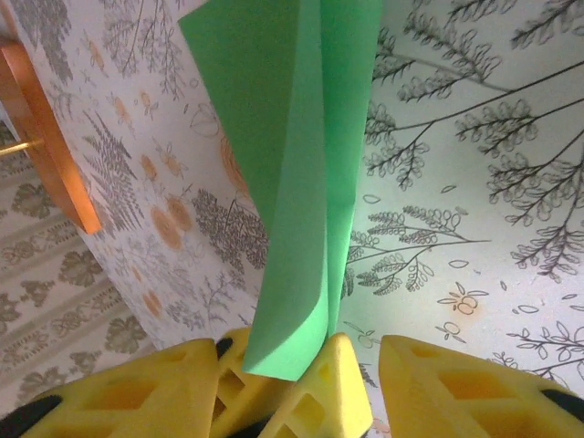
**Question:** how far away is the spot at pixel <172, 143> from the camera in this shot
[A] 15.8 inches
[B] 8.5 inches
**Answer:** B

**Question:** i need the depth for the spot at pixel <222, 305>
[A] 22.1 inches
[B] 11.3 inches
**Answer:** B

**Question:** camera to the spot at pixel <186, 410> distance pls
[A] 4.0 inches
[B] 2.7 inches
**Answer:** B

**Question:** how far is it the spot at pixel <222, 305> to the spot at pixel <63, 369>
[A] 68.8 inches
[B] 35.2 inches
[C] 134.5 inches
[D] 18.0 inches
**Answer:** D

**Question:** From this vantage point, how far off is the spot at pixel <15, 259>?
[A] 22.8 inches
[B] 15.8 inches
**Answer:** A

**Question:** The spot at pixel <172, 143> from the spot at pixel <142, 67>, distance?
[A] 0.9 inches
[B] 1.7 inches
[C] 3.2 inches
[D] 0.5 inches
**Answer:** B

